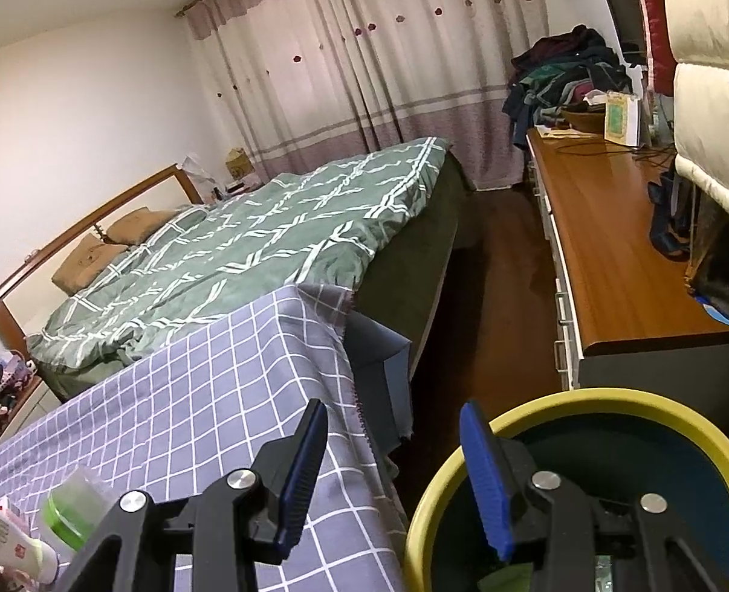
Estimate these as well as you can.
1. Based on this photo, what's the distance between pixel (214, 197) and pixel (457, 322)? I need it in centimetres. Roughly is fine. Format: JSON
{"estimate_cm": 258}
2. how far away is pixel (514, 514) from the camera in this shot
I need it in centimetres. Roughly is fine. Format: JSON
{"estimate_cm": 6}
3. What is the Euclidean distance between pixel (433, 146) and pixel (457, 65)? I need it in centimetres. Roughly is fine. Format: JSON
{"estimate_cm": 106}
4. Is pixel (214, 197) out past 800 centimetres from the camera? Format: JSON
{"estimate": false}
